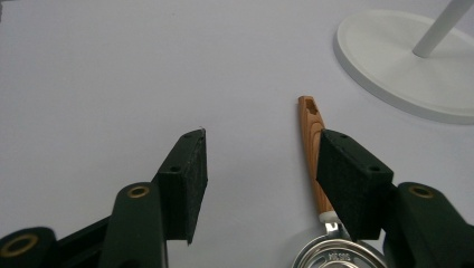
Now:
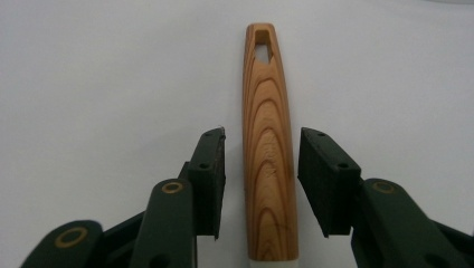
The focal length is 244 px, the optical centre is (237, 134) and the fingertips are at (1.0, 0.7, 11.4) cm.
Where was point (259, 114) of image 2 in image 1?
[314, 143]
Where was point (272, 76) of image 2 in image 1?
[318, 120]
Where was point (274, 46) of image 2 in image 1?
[317, 108]
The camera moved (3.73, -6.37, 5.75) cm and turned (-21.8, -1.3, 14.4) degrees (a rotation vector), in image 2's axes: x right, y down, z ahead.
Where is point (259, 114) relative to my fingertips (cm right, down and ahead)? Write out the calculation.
Same point in image 1: (314, 143)
Lens distortion: small
Corrected for the turn = (314, 143) rotated by (21.8, 1.3, -14.4) degrees = (314, 25)
Disparity in y = 25 − 114 = -89 px
Pixels from centre = 25 − 134 = -109 px
Depth = (focal length × move down − pixels from centre × move ahead) / disparity = (244 × (-6.37) − (-109) × 5.75) / (-89) = (-1554.28 − (-626.75)) / (-89) = -927.53 / (-89) = 10.4 cm
Right of the camera = (x − centre x) × depth / focal length = (259 − 237) × 10.4 / 244 = 0.9 cm
Down from the camera = (y − centre y) × depth / focal length = (114 − 134) × 10.4 / 244 = -0.9 cm
Offset = (right, down, depth) − fingertips = (0.9, -0.9, 10.4) − (1.0, 0.7, 11.4) = (-0.1, -1.6, -1.0) cm
Between the fingers? no
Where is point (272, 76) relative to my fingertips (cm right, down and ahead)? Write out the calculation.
Same point in image 1: (318, 120)
Lens distortion: small
Corrected for the turn = (318, 120) rotated by (21.8, 1.3, -14.4) degrees = (315, -4)
Disparity in y = -4 − 76 = -80 px
Pixels from centre = -4 − 134 = -138 px
Depth = (focal length × move down − pixels from centre × move ahead) / disparity = (244 × (-6.37) − (-138) × 5.75) / (-80) = (-1554.28 − (-793.5)) / (-80) = -760.78 / (-80) = 9.5 cm
Right of the camera = (x − centre x) × depth / focal length = (272 − 237) × 9.5 / 244 = 1.4 cm
Down from the camera = (y − centre y) × depth / focal length = (76 − 134) × 9.5 / 244 = -2.3 cm
Offset = (right, down, depth) − fingertips = (1.4, -2.3, 9.5) − (1.0, 0.7, 11.4) = (0.4, -3.0, -1.9) cm
Between the fingers? no
